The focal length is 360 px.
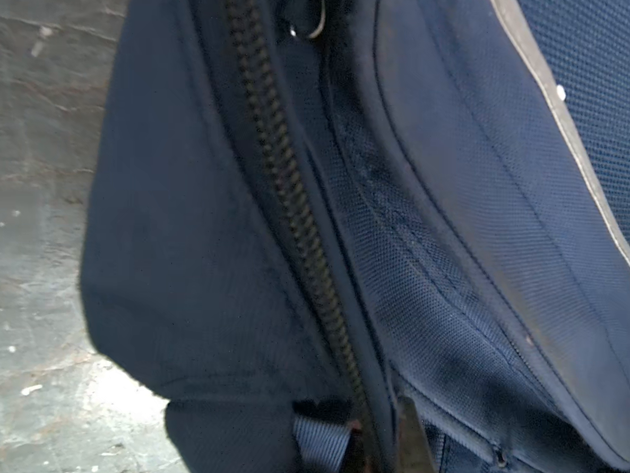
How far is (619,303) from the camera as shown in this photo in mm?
117

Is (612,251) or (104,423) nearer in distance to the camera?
(612,251)

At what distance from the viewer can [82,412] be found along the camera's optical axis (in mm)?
146

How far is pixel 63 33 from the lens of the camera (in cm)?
12.0

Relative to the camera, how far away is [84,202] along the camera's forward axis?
0.431 feet

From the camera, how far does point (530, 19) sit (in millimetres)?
90

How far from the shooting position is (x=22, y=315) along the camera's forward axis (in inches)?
5.27

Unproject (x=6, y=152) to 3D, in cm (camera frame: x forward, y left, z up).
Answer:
(12.3, 8.7, 2.3)

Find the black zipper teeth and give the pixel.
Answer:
(284, 184)

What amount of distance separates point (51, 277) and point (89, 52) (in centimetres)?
6.7

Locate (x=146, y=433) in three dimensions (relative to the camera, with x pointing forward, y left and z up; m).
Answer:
(0.155, 0.061, -0.070)

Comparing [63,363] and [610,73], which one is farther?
[63,363]

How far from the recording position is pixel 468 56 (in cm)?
7.9

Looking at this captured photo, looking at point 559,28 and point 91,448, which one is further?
point 91,448

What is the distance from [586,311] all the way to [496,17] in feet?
0.327

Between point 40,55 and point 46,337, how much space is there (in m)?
0.082

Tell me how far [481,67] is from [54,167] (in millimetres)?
128

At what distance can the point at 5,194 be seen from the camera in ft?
0.411
